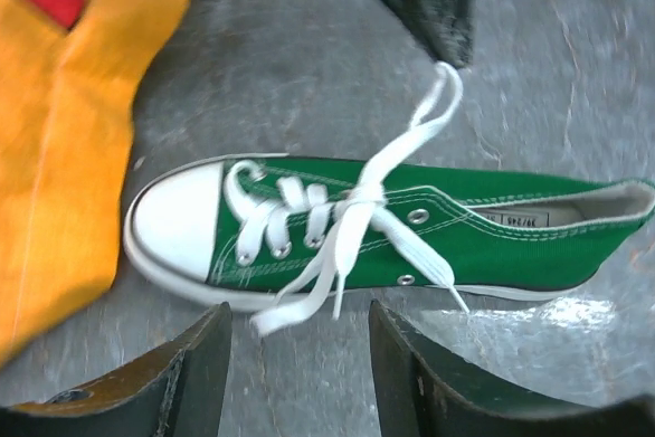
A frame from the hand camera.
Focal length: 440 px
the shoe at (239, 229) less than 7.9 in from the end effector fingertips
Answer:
yes
